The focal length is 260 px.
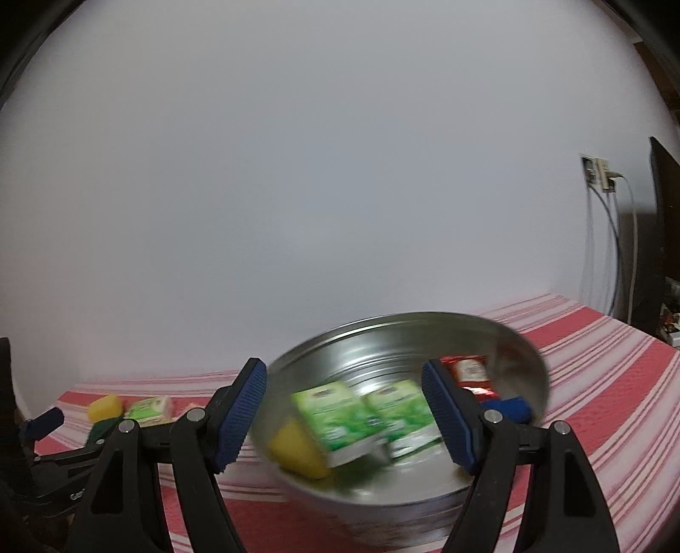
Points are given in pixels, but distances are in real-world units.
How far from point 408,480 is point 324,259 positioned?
0.994ft

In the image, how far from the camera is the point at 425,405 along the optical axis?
204 mm

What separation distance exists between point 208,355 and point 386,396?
328 mm

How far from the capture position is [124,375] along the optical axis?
414 mm

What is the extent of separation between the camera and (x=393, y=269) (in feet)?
1.29

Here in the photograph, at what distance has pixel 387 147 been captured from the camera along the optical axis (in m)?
0.34

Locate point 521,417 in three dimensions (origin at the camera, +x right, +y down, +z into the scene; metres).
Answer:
(0.139, 0.099, 0.147)

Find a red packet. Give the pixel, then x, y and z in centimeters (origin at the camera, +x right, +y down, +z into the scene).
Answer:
[469,370], at (13.1, 8.4, 23.2)

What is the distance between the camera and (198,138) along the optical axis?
31.9cm

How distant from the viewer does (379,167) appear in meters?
0.35

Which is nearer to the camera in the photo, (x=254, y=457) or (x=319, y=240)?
(x=254, y=457)

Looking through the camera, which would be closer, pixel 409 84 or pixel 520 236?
pixel 409 84

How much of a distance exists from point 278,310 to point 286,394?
0.16 m

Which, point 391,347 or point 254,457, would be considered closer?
point 254,457

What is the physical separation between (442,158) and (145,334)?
60.8 cm

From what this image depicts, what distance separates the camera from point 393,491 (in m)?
0.16

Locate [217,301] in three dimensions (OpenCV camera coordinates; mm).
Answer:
(-194, 22, 388)

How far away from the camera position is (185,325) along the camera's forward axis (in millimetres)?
395
